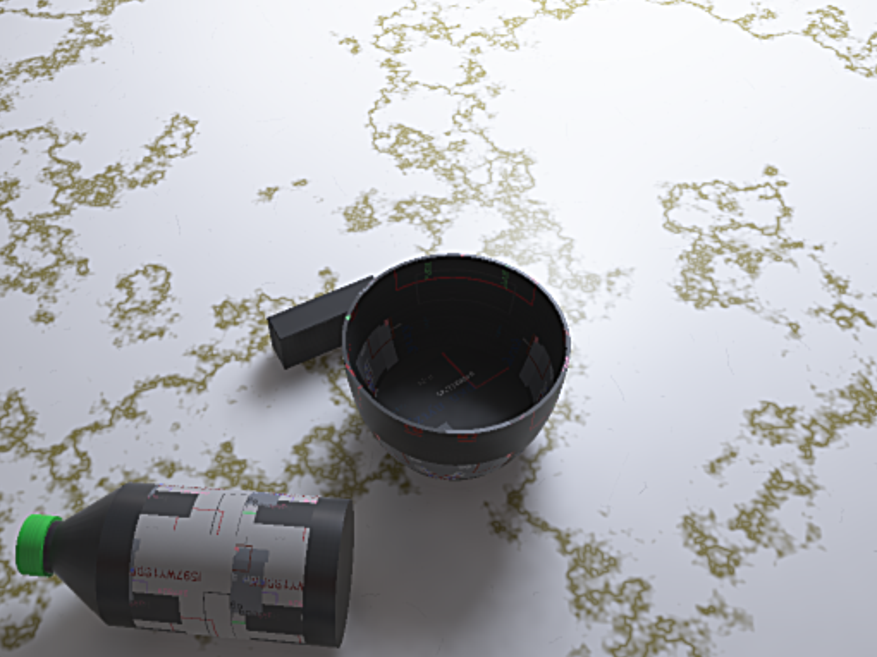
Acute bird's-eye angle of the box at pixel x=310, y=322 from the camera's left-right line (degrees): 29
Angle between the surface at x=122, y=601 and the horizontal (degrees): 63
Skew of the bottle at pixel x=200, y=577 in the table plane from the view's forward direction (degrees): 88
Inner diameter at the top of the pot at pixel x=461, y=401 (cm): 11.6
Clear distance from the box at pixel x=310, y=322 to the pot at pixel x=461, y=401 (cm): 2.0
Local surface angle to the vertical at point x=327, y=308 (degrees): 89
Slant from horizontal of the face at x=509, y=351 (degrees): 70
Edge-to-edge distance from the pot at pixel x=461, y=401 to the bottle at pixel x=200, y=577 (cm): 3.8
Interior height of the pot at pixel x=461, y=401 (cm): 6.7
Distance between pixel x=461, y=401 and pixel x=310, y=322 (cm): 10.1
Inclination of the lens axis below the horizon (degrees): 52
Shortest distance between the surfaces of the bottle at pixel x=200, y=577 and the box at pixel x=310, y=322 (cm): 10.6
